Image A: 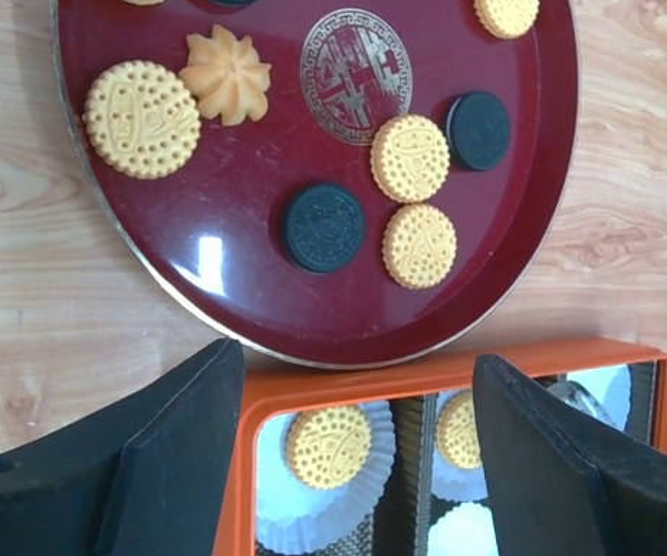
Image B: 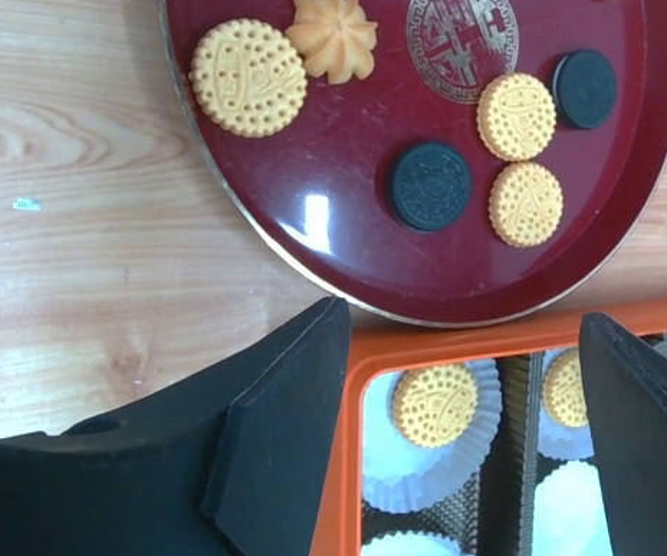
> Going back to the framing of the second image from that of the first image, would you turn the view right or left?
left
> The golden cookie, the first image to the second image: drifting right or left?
right
